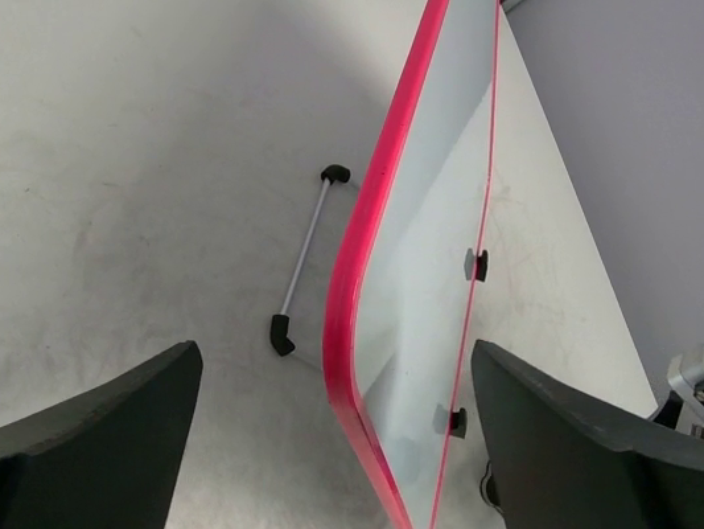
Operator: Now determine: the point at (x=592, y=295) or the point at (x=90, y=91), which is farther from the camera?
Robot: point at (x=592, y=295)
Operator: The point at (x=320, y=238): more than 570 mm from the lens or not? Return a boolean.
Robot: False
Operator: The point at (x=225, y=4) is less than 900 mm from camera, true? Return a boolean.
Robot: True
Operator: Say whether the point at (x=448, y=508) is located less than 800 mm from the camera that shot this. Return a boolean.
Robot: True
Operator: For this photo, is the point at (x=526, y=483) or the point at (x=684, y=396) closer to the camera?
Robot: point at (x=526, y=483)
